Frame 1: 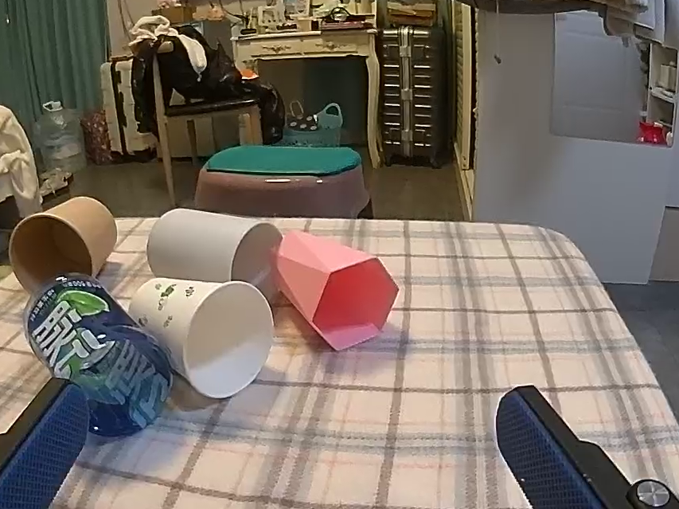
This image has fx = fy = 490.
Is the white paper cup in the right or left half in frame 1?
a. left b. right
a

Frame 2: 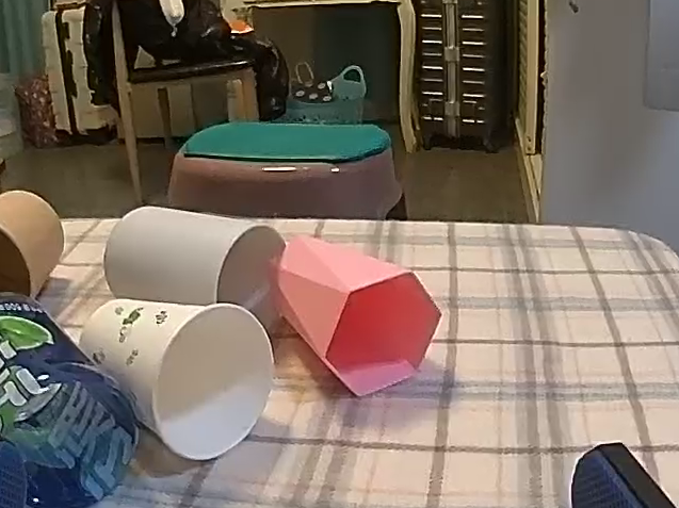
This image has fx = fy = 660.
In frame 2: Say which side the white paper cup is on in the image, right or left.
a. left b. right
a

